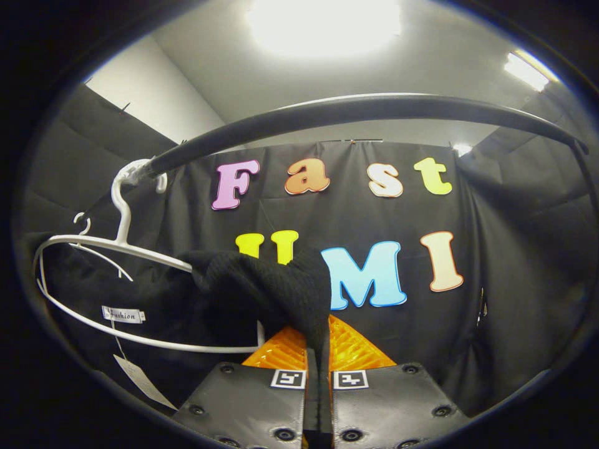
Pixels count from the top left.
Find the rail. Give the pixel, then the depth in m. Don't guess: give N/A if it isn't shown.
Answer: (369, 112), 0.080 m
